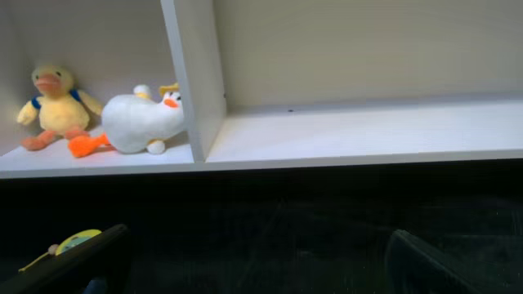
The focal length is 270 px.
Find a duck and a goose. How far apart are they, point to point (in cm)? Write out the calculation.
Duck: at (54, 106), depth ≈ 40.3 cm
Goose: at (140, 122), depth ≈ 32.7 cm
Difference in the image plane ≈ 16.9 cm
Depth difference = 40.3 - 32.7 = 7.6 cm
Distance = sqrt(difference in the image plane^2 + depth difference^2) = sqrt(16.9^2 + 7.6^2) = 18.5 cm
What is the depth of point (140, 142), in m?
0.339
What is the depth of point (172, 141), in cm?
37.0
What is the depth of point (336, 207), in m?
0.359
